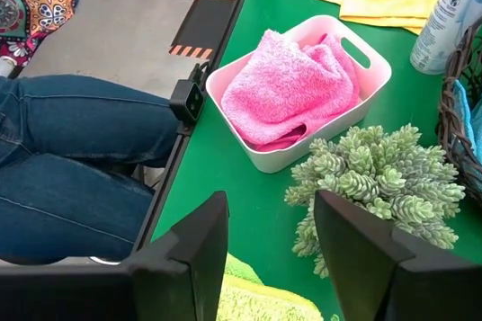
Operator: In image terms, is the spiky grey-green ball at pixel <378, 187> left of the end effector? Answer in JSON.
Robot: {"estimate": false}
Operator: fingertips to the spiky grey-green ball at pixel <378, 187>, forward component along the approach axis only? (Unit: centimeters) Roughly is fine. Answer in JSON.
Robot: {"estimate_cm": 11}
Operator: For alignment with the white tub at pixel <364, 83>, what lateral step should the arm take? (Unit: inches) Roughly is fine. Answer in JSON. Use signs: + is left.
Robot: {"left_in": -6}
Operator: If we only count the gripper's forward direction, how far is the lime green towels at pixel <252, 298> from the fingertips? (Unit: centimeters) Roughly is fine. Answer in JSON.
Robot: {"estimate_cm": 5}
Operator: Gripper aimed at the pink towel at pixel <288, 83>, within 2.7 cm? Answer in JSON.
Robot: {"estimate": false}
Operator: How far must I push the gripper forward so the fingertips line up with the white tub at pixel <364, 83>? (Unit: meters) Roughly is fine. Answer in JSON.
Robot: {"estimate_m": 0.29}
